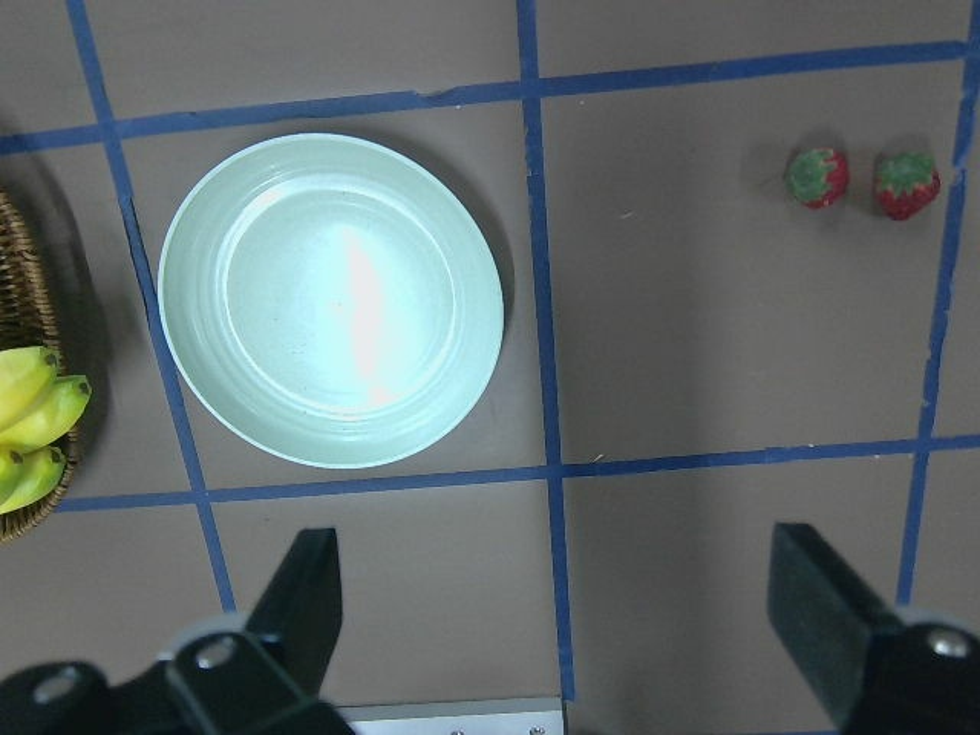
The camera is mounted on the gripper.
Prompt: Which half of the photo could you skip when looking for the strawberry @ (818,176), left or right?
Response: Left.

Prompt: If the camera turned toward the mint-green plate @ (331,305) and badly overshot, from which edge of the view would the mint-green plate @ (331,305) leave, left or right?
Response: Right.

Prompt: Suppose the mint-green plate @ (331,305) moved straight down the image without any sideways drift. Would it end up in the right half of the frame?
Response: No.

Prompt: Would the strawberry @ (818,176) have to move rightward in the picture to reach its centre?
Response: No.

